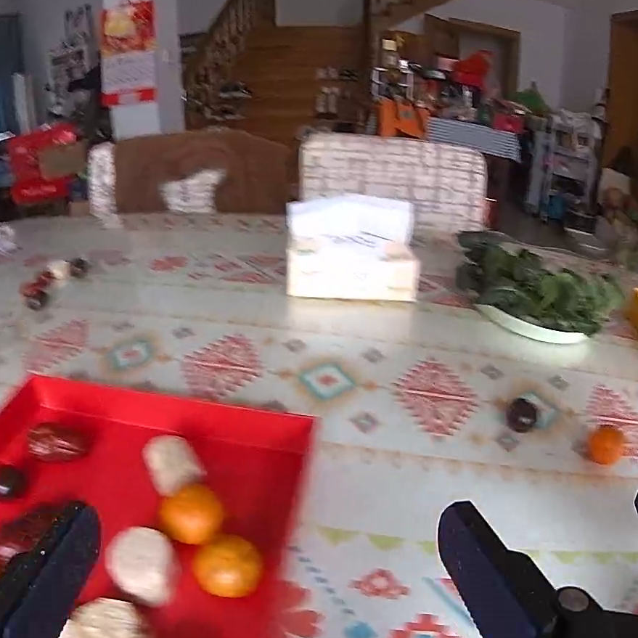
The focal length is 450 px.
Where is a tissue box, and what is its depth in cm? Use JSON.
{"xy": [322, 268], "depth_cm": 45.5}
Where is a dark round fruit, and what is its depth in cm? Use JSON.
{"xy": [524, 412], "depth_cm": 30.3}
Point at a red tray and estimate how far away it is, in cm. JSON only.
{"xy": [254, 455], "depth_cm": 30.2}
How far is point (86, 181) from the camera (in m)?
2.42
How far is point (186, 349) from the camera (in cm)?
41.3
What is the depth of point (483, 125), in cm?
228.5
